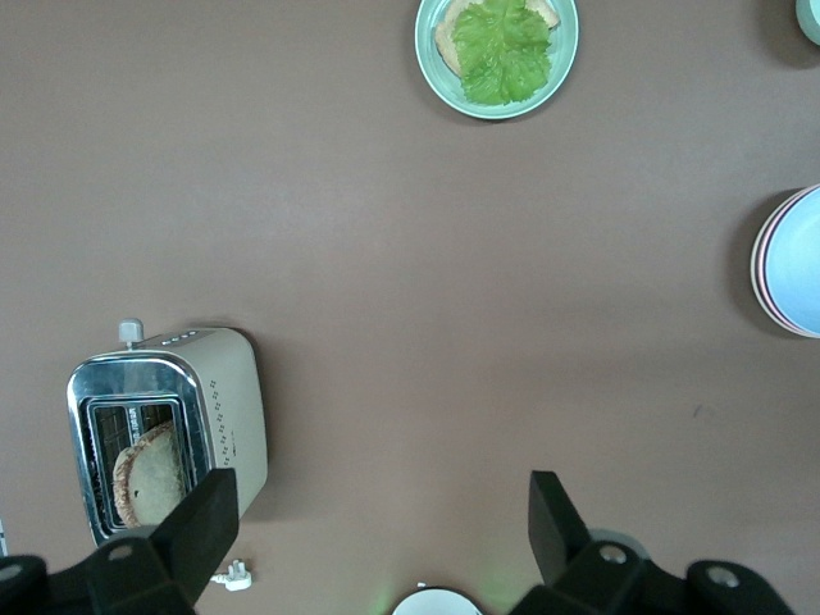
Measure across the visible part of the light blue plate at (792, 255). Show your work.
Actual span ≈ 14.4 cm
Opposite edges: (792, 205), (792, 322)
Apparent span = 322 − 205 = 117 px
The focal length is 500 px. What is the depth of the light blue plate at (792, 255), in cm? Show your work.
Distance = focal length × actual span ÷ apparent span = 500 × 14.4 ÷ 117 = 61.5 cm
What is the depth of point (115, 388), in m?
0.528
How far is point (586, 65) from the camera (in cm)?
62.4
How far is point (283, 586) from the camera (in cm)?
74.8
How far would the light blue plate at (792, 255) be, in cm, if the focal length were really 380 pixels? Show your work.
Distance = focal length × actual span ÷ apparent span = 380 × 14.4 ÷ 117 = 46.8 cm
